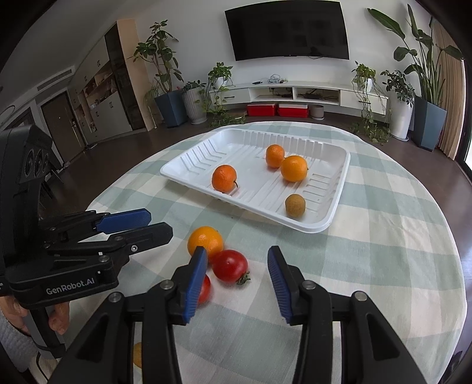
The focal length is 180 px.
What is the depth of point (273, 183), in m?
0.261
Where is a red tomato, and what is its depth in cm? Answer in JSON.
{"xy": [229, 265], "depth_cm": 15.2}
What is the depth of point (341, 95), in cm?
131.3
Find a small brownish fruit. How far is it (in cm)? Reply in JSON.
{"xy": [295, 205], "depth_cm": 19.4}
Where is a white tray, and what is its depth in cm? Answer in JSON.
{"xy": [339, 189], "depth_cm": 18.7}
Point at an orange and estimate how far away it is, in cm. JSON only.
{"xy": [206, 241], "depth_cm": 16.9}
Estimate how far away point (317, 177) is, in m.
0.254
